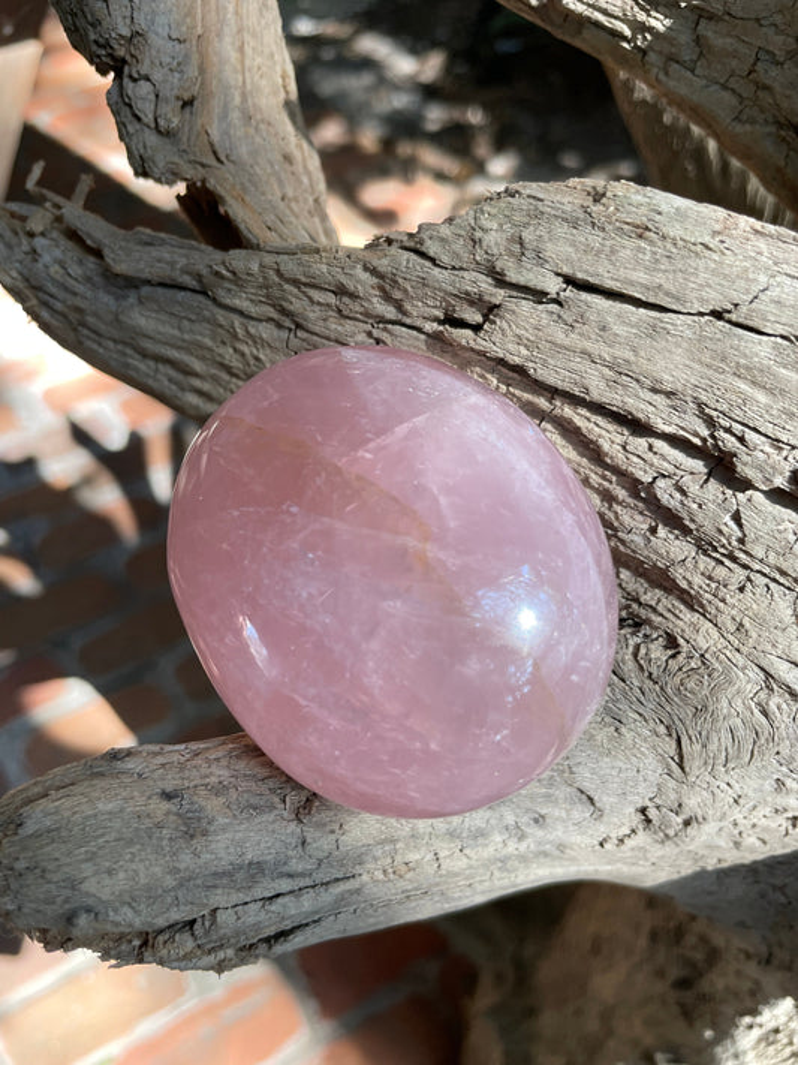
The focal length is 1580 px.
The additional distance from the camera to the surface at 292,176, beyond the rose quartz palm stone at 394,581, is 89mm.
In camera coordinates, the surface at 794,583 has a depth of 226mm.
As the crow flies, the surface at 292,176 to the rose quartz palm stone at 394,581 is 117mm.
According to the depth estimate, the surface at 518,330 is 247mm from the camera.
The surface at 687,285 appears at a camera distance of 238mm.
